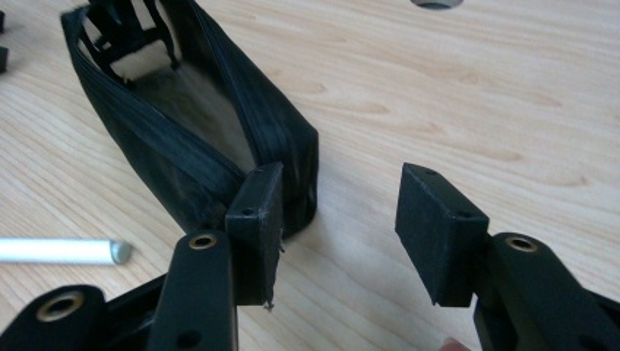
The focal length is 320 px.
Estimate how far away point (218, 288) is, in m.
0.056
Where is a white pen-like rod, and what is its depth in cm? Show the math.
Location: (67, 252)
Edges: (65, 239), (65, 262)
Size in the image = 262 - 239 = 23 px
Actual size: about 1.2 cm
Distance = focal length * actual size / size in the image = 320 * 1.2 / 23 = 16.7 cm
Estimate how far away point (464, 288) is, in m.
0.077
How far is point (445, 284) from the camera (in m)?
0.077
